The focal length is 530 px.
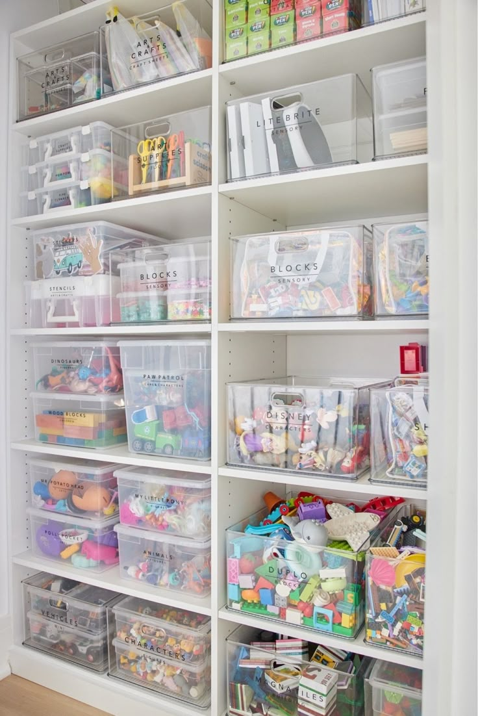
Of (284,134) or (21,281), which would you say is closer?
(284,134)

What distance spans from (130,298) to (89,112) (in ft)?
1.89

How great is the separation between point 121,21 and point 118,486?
1.33 meters

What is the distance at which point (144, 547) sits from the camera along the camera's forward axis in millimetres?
1513

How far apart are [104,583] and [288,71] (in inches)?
58.5

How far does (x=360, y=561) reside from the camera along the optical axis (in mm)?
1198

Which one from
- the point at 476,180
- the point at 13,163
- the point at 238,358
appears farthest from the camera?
the point at 13,163

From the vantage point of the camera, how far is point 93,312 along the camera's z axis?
160 centimetres

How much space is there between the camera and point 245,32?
1.31 metres

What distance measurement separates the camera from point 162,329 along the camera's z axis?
56.0 inches

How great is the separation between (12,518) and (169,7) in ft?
5.28

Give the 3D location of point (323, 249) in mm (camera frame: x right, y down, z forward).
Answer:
(195, -253, 1221)

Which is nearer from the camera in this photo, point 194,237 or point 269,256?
point 269,256

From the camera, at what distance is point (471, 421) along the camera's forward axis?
0.83 meters

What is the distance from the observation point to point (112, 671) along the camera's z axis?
155 cm

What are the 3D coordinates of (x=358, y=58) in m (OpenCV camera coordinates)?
(0.29, -0.72, 1.26)

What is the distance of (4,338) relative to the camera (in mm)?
1725

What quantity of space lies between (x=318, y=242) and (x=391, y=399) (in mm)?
399

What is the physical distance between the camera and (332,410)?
1223mm

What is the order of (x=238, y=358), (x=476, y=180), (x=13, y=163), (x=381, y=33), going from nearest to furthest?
(x=476, y=180), (x=381, y=33), (x=238, y=358), (x=13, y=163)

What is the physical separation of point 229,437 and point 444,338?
663 mm

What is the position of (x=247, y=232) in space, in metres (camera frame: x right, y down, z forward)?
(0.02, -0.35, 1.47)

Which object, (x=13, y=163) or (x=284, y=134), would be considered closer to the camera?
(x=284, y=134)
